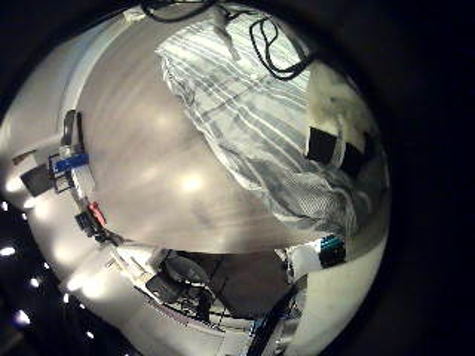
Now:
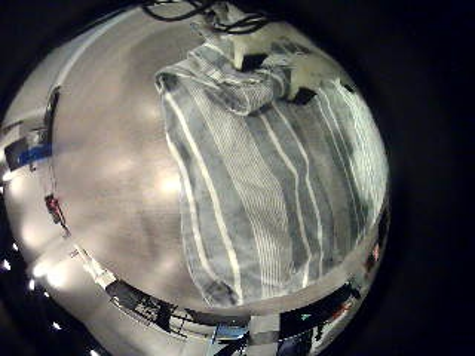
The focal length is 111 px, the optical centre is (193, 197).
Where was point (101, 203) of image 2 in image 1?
[164, 162]
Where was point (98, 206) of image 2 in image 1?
[160, 166]
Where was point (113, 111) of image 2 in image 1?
[171, 104]
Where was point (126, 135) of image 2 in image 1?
[185, 113]
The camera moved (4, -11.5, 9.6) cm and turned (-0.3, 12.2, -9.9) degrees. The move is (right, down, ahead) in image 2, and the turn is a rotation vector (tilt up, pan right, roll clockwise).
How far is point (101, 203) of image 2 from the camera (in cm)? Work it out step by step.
Match in image 1: (164, 162)
Lens distortion: too large to triangulate
Estimated depth ≈ 14.9 cm
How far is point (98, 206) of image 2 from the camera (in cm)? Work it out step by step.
Match in image 1: (160, 166)
Lens distortion: too large to triangulate
Estimated depth ≈ 15.7 cm
